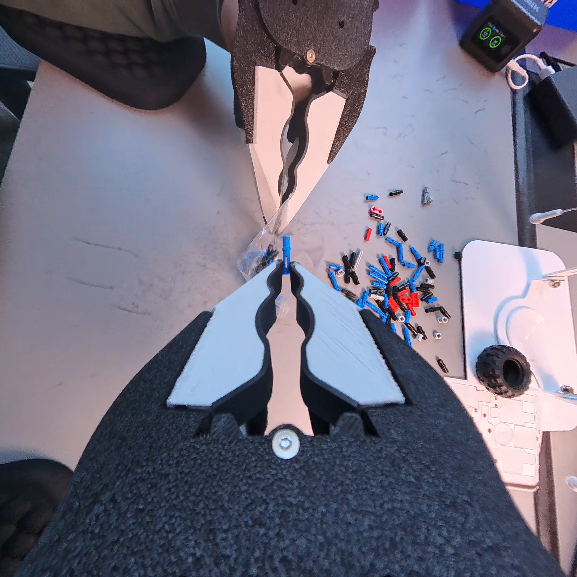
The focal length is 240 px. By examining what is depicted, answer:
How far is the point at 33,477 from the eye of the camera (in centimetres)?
18.0

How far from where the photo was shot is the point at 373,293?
0.273m

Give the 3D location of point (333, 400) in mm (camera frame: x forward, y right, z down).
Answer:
(67, 12, 31)

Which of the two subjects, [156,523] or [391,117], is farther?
[391,117]

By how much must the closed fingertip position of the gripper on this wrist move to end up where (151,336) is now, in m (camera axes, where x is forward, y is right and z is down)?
(0.072, -0.127, 0.059)

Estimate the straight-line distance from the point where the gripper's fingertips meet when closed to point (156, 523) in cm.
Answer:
12.6

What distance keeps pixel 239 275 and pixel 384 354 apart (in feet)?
0.631

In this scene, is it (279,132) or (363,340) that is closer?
(363,340)

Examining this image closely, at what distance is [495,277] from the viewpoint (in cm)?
30.7

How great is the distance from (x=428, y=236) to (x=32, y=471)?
43.7 cm

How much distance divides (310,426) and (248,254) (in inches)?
7.05

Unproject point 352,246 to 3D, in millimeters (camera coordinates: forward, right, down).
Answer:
(278, 73, -48)

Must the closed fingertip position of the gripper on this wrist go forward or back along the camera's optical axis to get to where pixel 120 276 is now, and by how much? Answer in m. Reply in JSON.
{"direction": "forward", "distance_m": 0.073}

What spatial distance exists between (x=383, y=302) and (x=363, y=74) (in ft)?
0.663

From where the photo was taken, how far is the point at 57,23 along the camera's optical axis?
22.5 cm

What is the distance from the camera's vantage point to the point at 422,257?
0.287m

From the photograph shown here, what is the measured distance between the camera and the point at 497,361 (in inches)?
10.26

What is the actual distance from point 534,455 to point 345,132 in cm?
40.0

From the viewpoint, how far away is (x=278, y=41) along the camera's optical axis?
140mm

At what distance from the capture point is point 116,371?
21.5 centimetres

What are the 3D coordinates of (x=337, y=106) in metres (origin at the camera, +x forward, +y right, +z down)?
(0.166, 0.034, -0.125)

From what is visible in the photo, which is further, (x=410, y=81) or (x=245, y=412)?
(x=410, y=81)

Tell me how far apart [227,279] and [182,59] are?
23.2 cm

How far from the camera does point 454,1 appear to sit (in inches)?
14.49

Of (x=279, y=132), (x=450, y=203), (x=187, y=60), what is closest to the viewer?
(x=279, y=132)

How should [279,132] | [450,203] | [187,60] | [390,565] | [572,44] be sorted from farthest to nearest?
[572,44], [450,203], [187,60], [279,132], [390,565]

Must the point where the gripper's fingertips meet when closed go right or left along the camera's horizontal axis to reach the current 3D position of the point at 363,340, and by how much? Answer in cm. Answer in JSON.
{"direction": "right", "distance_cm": 2.6}
